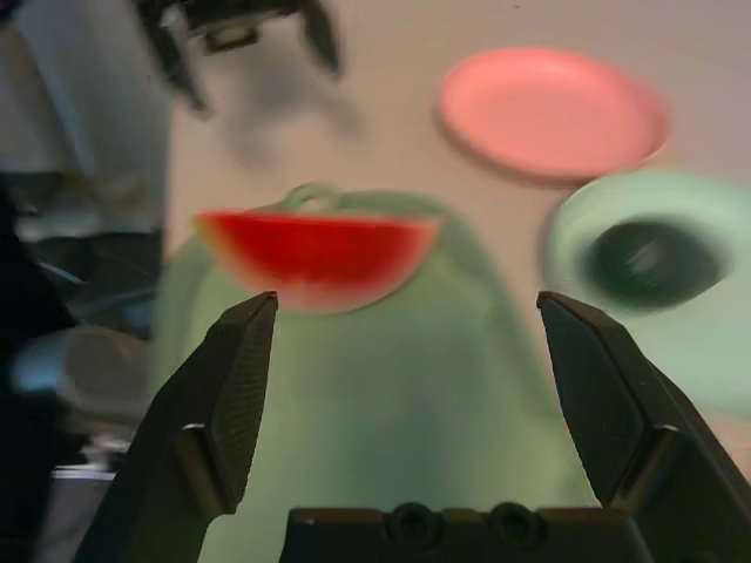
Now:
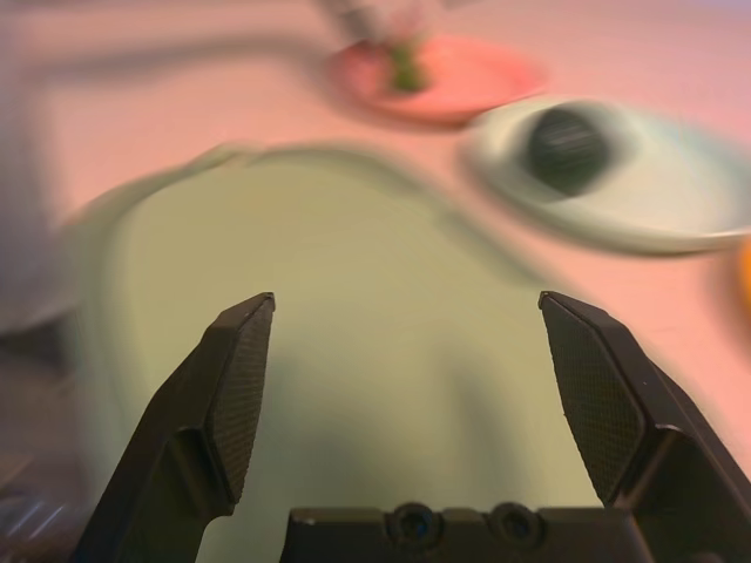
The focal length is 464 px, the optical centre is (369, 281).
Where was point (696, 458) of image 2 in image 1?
on the gripper
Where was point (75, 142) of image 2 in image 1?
[187, 156]
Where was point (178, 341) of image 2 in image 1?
hidden
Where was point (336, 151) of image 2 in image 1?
[413, 203]
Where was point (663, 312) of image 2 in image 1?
hidden
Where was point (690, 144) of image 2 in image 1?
out of view
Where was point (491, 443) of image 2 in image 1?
out of view
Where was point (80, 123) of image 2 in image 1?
[195, 132]
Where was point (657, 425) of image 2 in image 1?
on the gripper
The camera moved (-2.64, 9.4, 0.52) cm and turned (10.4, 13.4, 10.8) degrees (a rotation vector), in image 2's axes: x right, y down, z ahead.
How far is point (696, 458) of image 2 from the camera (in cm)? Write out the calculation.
In image 1: it moves with the camera, so can't triangulate
Estimated depth: about 7.2 cm
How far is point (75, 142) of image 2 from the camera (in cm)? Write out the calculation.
In image 1: (187, 156)
Lens distortion: small
With the camera's turn undone = (187, 156) rotated by (-10.4, -13.4, -10.8) degrees = (39, 283)
Disparity in y = 283 - 142 = 141 px
Pixels from centre = 283 - 281 = 2 px
Depth = (focal length * move down - pixels from centre * move ahead) / disparity = (464 * 9.4 - 2 * 0.52) / 141 = (4361.6 - 1.04) / 141 = 4360.56 / 141 = 30.9 cm
